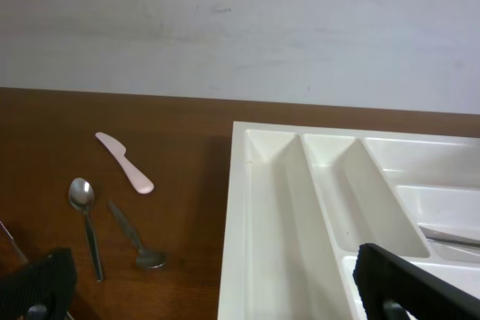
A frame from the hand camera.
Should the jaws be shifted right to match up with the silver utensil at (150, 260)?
No.
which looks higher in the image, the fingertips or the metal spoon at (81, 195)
The metal spoon at (81, 195) is higher in the image.
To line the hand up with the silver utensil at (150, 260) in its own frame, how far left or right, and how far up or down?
Move 65 millimeters left and 146 millimeters down.
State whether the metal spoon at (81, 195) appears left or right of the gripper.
Left, as far as I can tell.
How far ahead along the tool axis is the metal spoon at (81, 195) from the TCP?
220 millimeters or so.
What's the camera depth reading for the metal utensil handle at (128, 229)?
About 321 millimeters.
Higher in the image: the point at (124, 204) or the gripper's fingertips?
The point at (124, 204) is higher in the image.
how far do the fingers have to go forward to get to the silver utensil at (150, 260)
Roughly 144 millimeters.
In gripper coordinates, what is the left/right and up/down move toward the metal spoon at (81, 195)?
Shift 160 millimeters left and 121 millimeters down.
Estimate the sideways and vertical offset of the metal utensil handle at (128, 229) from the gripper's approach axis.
Go 97 millimeters left and 140 millimeters down.
